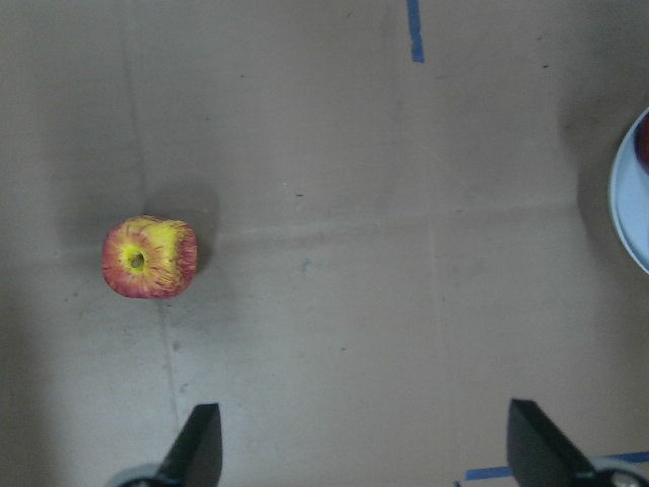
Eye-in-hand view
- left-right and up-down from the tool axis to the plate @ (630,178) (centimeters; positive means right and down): 24.8, -9.2
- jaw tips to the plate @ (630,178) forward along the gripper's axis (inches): 9.9
